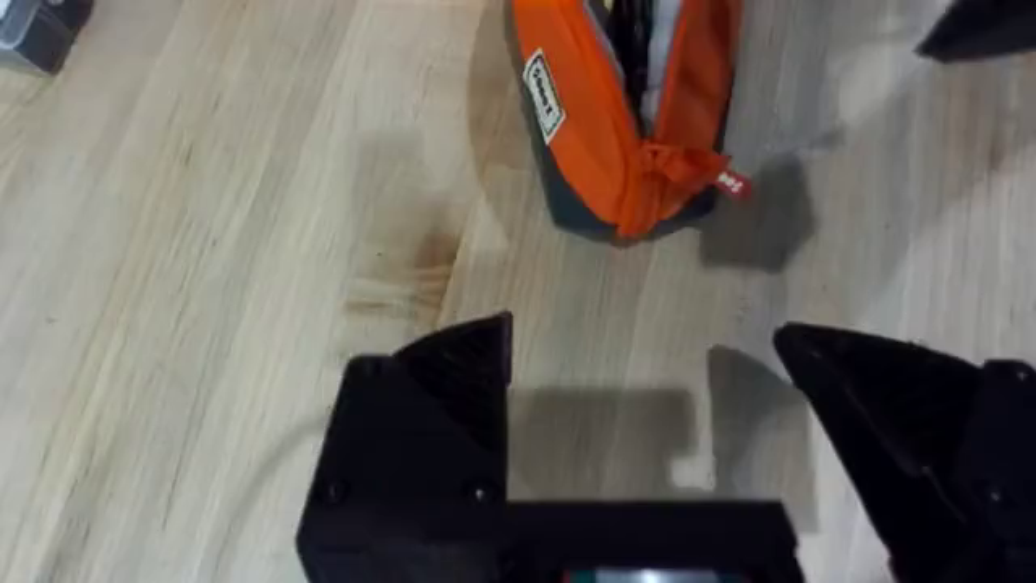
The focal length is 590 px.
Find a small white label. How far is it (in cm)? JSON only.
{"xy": [538, 78], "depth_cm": 26.1}
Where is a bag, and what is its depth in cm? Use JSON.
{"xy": [602, 144], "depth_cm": 23.2}
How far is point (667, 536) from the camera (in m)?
0.092
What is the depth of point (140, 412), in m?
0.271
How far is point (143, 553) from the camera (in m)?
0.257
